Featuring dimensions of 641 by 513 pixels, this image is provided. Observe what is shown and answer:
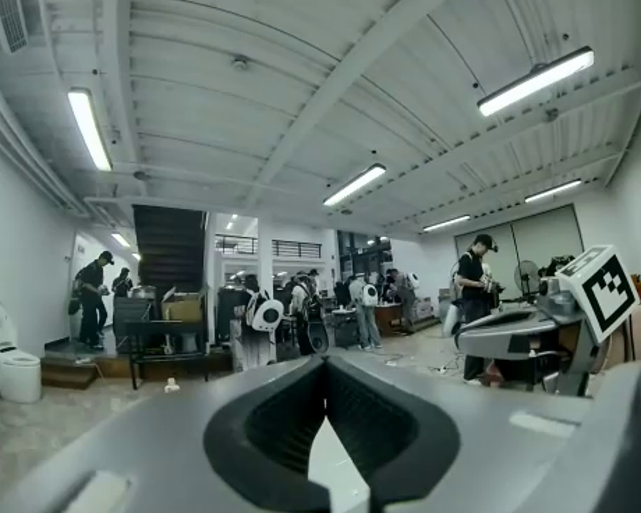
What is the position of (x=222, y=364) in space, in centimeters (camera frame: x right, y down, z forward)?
(-158.5, 174.3, 300.0)

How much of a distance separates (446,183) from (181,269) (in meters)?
5.791

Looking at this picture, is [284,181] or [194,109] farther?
[284,181]

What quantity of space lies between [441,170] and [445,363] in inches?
113.19

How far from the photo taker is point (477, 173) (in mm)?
3030

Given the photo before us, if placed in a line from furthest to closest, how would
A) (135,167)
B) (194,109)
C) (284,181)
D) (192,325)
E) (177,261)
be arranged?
1. (177,261)
2. (284,181)
3. (192,325)
4. (135,167)
5. (194,109)

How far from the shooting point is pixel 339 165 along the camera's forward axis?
2.919m

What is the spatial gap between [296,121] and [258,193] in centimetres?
153.2

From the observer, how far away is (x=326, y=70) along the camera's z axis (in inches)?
56.67

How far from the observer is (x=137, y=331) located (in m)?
2.240

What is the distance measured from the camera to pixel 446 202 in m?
4.307

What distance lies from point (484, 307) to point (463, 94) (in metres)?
2.263

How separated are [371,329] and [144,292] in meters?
4.699

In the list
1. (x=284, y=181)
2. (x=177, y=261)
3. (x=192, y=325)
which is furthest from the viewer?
(x=177, y=261)

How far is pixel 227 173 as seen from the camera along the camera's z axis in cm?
288.1

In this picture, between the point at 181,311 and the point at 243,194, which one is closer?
the point at 181,311

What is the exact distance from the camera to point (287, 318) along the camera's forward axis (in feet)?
12.341

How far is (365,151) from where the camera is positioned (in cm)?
259.5

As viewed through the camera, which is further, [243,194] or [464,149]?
[243,194]

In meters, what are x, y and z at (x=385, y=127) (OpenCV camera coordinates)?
(0.749, -1.504, 2.152)

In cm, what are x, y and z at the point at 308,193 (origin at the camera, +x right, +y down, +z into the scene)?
(-21.9, -116.0, 373.0)

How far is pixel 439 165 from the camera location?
273.1 centimetres

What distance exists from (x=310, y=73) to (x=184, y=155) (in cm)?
190.9
